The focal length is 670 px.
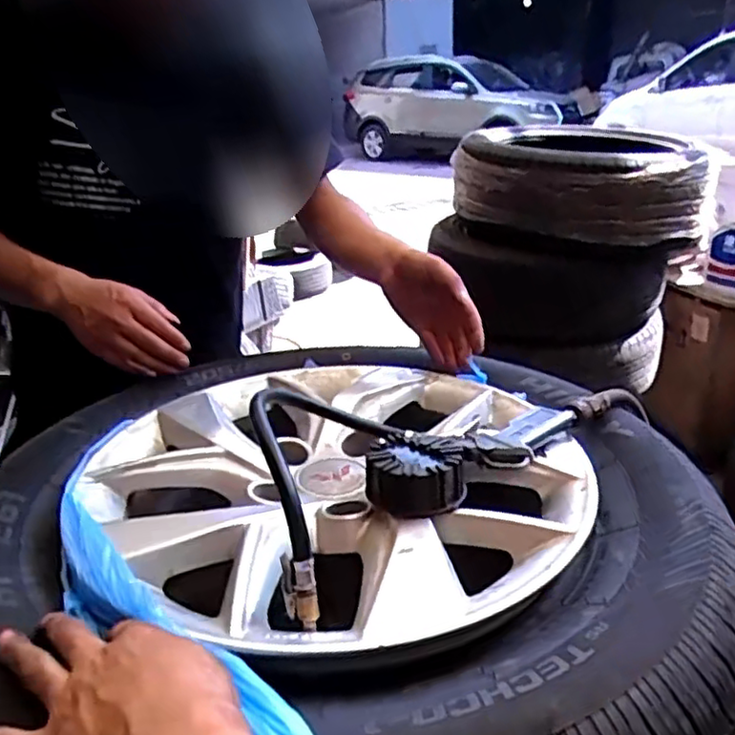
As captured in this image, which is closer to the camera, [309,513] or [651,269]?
[309,513]

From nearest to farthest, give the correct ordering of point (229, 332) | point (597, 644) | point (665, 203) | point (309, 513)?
point (597, 644)
point (309, 513)
point (229, 332)
point (665, 203)

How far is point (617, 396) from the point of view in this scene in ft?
2.221

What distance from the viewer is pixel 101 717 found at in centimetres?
30.8

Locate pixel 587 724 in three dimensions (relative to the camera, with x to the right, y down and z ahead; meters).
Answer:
(0.112, 0.182, 0.343)

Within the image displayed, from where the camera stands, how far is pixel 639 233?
4.970 feet

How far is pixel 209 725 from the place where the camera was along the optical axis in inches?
10.67

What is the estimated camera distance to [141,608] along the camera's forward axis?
0.414 meters

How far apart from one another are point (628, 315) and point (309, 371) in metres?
1.140

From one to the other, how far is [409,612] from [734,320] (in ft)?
6.796

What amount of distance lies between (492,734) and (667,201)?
1432 mm

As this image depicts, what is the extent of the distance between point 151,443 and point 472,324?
1.236 ft

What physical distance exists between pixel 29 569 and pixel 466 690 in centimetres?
33.0

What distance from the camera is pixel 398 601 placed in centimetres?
42.2

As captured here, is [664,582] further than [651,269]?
No

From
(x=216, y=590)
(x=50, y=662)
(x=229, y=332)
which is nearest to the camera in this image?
(x=50, y=662)

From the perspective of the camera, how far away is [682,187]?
4.920 feet

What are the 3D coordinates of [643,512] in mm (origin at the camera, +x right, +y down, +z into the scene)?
(217, 114, 528)

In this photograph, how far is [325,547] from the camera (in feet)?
1.734

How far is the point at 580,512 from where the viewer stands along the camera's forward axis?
52.5cm

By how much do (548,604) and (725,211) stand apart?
1.836 meters

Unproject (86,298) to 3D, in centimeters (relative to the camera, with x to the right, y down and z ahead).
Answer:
(-30.4, -7.5, 72.8)

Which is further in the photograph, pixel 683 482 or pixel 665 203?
pixel 665 203
